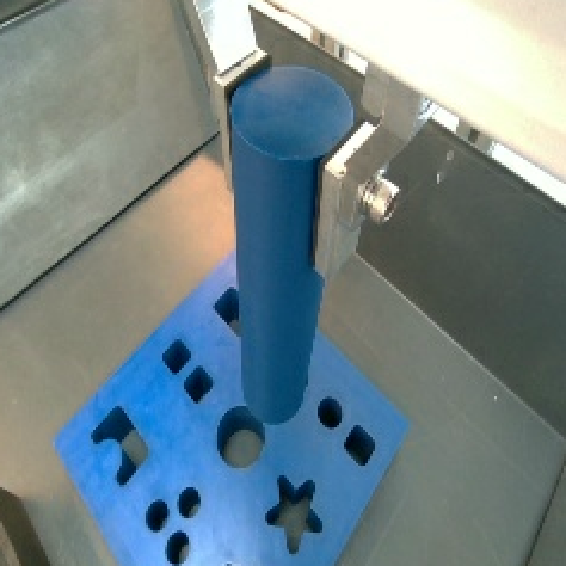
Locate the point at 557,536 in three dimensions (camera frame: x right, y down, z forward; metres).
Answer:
(0.244, 0.169, 0.337)

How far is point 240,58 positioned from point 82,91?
0.44 meters

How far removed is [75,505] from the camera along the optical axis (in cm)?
34.6

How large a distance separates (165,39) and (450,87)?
0.55 meters

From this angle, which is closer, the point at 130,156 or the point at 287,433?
the point at 287,433

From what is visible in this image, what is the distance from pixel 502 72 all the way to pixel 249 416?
0.32 metres

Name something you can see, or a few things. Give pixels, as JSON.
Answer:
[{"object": "blue block", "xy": [244, 462]}]

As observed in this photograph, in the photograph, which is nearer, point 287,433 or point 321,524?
point 321,524

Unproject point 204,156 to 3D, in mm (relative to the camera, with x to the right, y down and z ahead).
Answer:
(-122, -146, 571)

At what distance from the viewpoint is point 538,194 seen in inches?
12.41

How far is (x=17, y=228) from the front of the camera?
44.2 centimetres

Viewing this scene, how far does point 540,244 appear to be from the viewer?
0.33 meters

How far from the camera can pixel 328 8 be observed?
0.295 feet

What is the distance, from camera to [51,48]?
1.451 ft

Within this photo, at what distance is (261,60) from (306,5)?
3.9 cm

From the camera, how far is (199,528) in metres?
0.30

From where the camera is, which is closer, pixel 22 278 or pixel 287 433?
pixel 287 433

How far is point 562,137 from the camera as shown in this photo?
69mm
